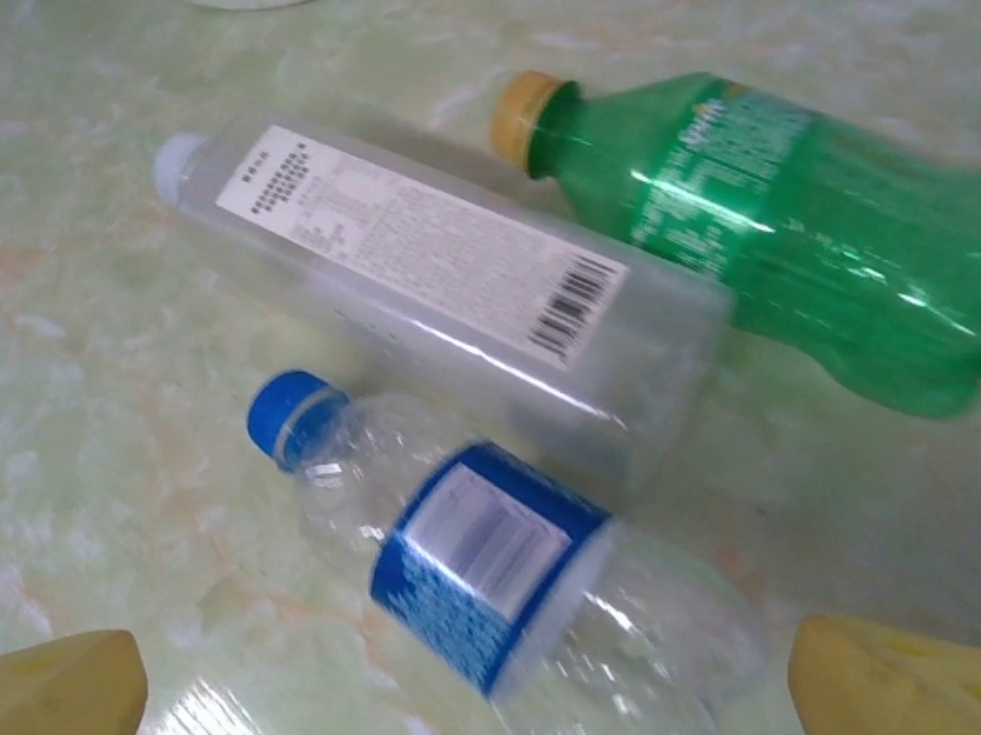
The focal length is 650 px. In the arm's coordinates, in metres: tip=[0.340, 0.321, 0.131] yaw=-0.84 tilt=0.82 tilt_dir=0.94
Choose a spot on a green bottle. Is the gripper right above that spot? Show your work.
Green bottle: pixel (841, 237)
Where the gripper would land: (519, 652)
Error right in the image: about 0.084 m
Error up in the image: about 0.092 m
Image right, in the arm's axes = (cos(yaw), sin(yaw)) = (cos(-0.84), sin(-0.84)) = (0.667, -0.745)
Image up, in the arm's axes = (-sin(yaw), cos(yaw)) = (0.745, 0.667)
Move = error right * image right + error up * image up = 0.084 * (0.667, -0.745) + 0.092 * (0.745, 0.667) = (0.125, -0.001) m
New position = tip + move = (0.340, 0.321) + (0.125, -0.001) = (0.465, 0.320) m
Length of the move = sqrt(0.125^2 + (-0.001)^2) = 0.125 m
Lined up (within 0.02 m)? 0.125 >= 0.02, so no
